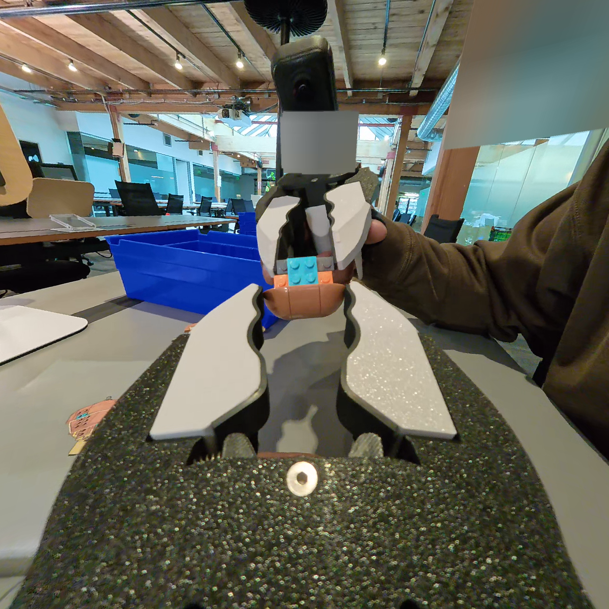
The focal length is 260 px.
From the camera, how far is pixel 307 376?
0.280 m

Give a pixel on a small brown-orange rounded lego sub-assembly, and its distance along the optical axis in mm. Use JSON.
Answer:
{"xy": [303, 304], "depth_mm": 134}

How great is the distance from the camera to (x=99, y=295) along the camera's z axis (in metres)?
0.442

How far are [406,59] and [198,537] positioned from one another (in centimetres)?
576.2

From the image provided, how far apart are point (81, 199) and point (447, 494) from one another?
2.218 meters

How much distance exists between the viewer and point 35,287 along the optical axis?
170.1 cm

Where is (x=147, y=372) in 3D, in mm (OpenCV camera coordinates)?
(-47, 21, 78)

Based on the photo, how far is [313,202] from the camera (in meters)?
0.220

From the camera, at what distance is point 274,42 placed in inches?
154.10

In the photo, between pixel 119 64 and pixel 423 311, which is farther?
pixel 119 64

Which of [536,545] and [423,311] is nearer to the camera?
[536,545]

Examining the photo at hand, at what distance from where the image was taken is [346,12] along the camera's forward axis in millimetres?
3244

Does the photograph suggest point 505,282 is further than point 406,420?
Yes

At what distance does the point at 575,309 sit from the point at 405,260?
167 millimetres

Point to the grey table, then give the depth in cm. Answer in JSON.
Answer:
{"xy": [82, 379], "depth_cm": 24.3}

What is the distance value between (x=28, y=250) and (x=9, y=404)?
171.0 cm

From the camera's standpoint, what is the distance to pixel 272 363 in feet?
0.968

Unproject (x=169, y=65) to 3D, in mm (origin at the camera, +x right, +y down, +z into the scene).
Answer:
(-2474, -4381, 4683)

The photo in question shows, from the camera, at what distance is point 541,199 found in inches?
116.76

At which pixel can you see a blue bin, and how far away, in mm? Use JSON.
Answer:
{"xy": [184, 263], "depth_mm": 362}
